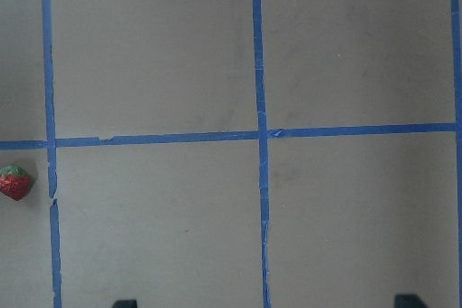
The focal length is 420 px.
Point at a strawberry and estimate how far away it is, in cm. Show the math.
Position in the image: (14, 177)
Edges: (6, 194), (21, 167)
Apparent size = sqrt((21 - 6)^2 + (194 - 167)^2) = 31 px
True size ≈ 3.2 cm
Distance from the camera = focal length * true size / apparent size = 420 * 3.2 / 31 = 43.4 cm
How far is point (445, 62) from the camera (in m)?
0.495
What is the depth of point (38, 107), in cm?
47.8
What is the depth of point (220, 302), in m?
0.494
